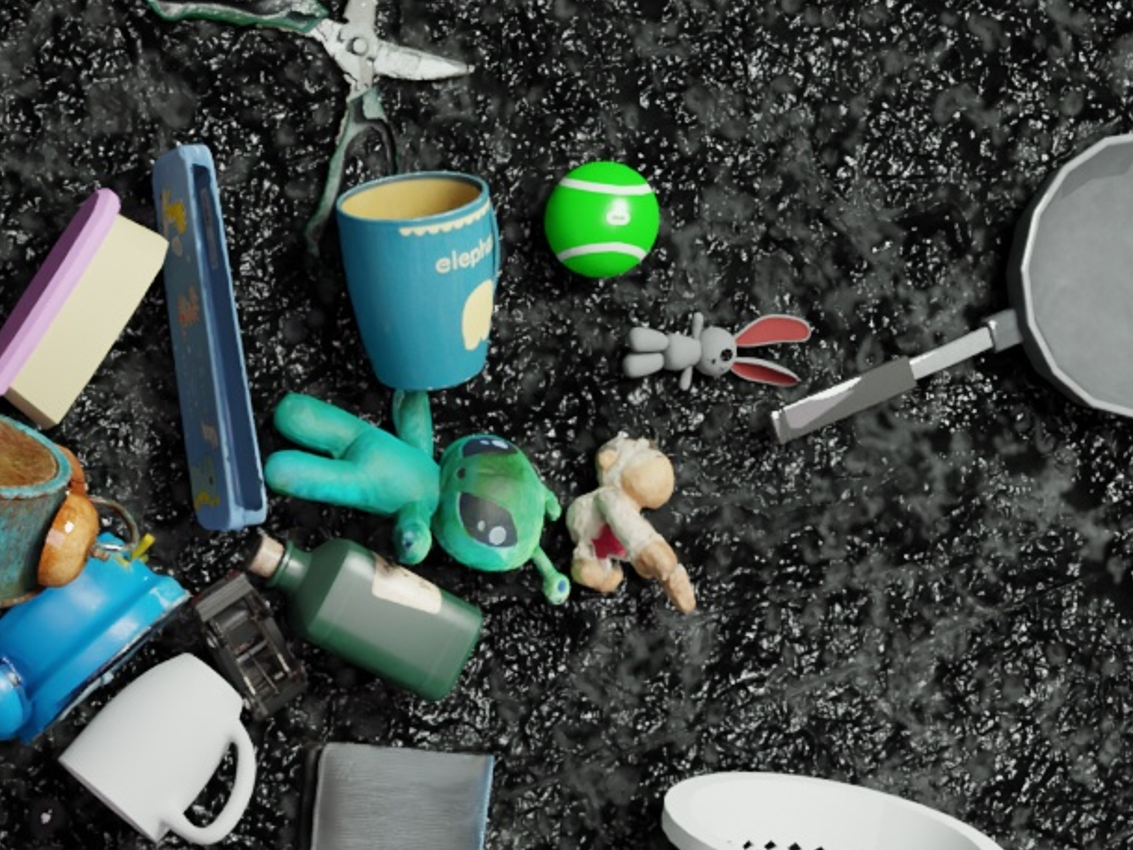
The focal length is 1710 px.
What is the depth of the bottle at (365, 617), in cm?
96.7
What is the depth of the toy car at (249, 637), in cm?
96.0
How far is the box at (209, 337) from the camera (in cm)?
93.1
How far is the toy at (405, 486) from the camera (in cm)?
97.0
